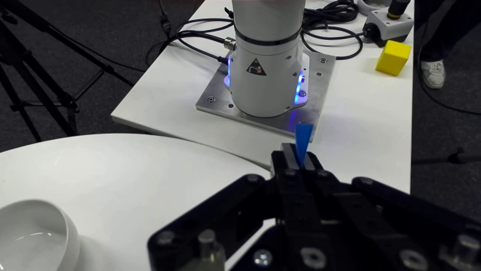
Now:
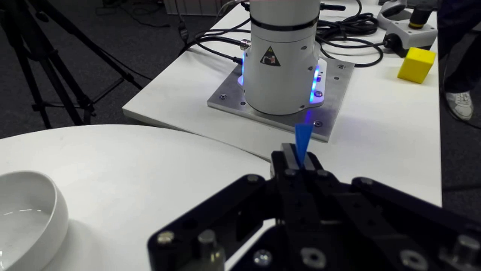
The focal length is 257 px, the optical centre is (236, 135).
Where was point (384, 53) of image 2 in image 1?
[364, 43]
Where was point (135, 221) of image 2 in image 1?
[140, 233]
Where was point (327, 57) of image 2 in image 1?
[310, 49]
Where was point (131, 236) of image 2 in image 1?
[139, 247]
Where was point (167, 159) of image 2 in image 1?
[163, 168]
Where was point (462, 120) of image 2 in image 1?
[434, 88]
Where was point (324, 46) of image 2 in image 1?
[306, 37]
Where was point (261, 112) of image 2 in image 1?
[249, 115]
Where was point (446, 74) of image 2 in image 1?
[422, 44]
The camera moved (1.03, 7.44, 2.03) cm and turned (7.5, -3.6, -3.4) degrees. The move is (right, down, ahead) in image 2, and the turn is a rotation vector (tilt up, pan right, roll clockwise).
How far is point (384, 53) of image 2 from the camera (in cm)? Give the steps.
In image 1: (364, 43)
Lens distortion: small
With the camera's turn undone = (364, 43) rotated by (-7.5, 3.6, 3.4) degrees = (384, 85)
Disparity in y = 85 − 53 = 32 px
Pixels from centre = 85 − 135 = -50 px
Depth = (focal length × move down − pixels from centre × move ahead) ÷ disparity = (257 × 7.44 − (-50) × 2.03) ÷ 32 = (1912.08 − (-101.5)) ÷ 32 = 2013.58 ÷ 32 = 62.9 cm
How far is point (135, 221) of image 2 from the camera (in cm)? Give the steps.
In image 1: (140, 233)
Lens distortion: small
With the camera's turn undone = (140, 233) rotated by (-7.5, 3.6, 3.4) degrees = (146, 265)
Disparity in y = 265 − 221 = 44 px
Pixels from centre = 265 − 135 = 130 px
Depth = (focal length × move down − pixels from centre × move ahead) ÷ disparity = (257 × 7.44 − 130 × 2.03) ÷ 44 = (1912.08 − 263.9) ÷ 44 = 1648.18 ÷ 44 = 37.5 cm
